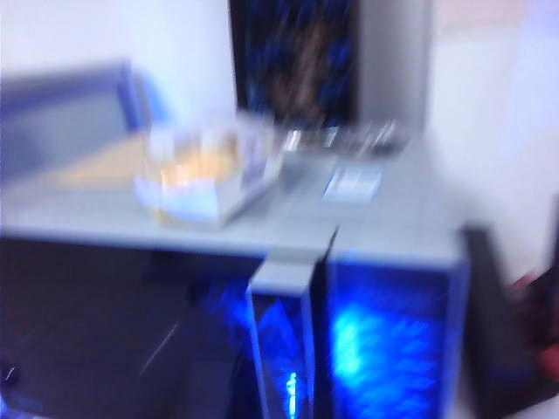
Of the surface at column 156, row 115 and the surface at column 277, row 261, the camera is closer to the surface at column 277, row 261.
Weighing the surface at column 216, row 329 against the handle strip at column 284, row 341 for camera distance, the nearer is the handle strip at column 284, row 341.
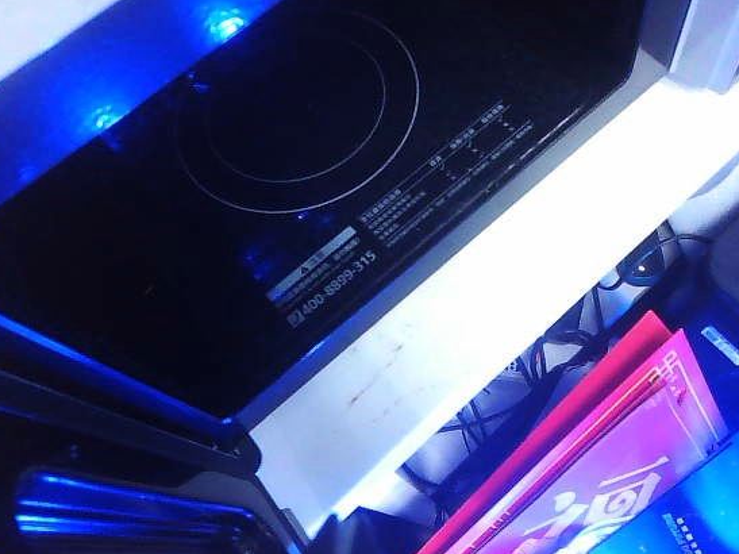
Of the surface at column 562, row 324 and the surface at column 526, row 156, the camera is closer to the surface at column 526, row 156.
Weighing the cavity floor at column 299, row 130 against the surface at column 206, row 465 for camera distance, the nearer is the surface at column 206, row 465.
